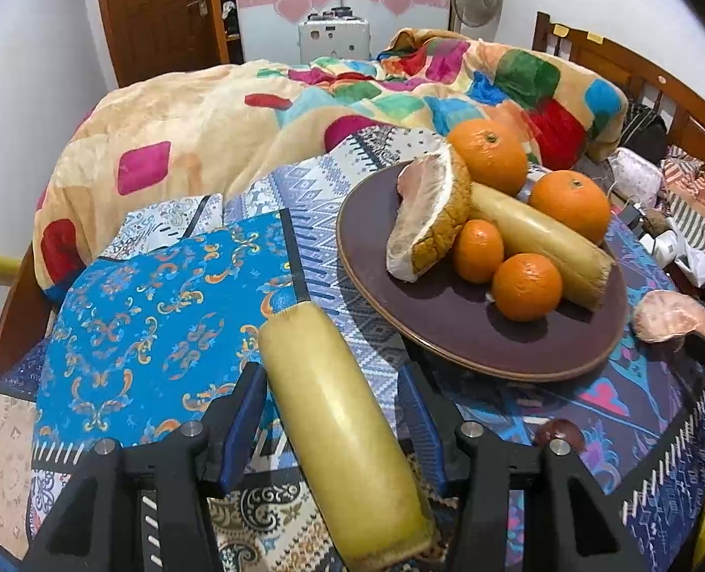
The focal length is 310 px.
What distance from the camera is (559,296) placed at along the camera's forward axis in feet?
0.414

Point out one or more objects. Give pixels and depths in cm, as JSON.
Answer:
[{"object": "pomelo wedge", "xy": [429, 213], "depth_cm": 14.6}, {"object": "dark round plate", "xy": [373, 278], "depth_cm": 15.2}]

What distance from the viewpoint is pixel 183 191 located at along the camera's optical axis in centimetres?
33.6

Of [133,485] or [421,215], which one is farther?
[421,215]

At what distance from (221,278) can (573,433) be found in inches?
7.98

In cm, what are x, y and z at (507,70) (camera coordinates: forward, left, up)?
(50.2, -35.3, 47.7)

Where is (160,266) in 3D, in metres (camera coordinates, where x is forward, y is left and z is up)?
(0.178, 0.127, 0.013)

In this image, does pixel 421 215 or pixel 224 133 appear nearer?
pixel 421 215

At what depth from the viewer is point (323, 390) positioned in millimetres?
105

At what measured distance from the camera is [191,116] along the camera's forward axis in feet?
1.328

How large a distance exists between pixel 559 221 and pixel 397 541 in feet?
0.605

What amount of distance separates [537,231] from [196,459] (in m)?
0.181

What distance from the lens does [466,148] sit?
0.184 meters

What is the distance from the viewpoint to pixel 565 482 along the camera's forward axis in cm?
5.0

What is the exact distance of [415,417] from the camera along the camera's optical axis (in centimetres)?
9.1

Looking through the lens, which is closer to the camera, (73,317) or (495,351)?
(495,351)

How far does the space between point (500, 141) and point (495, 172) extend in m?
0.024

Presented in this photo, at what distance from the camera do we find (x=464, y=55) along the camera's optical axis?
0.576 meters
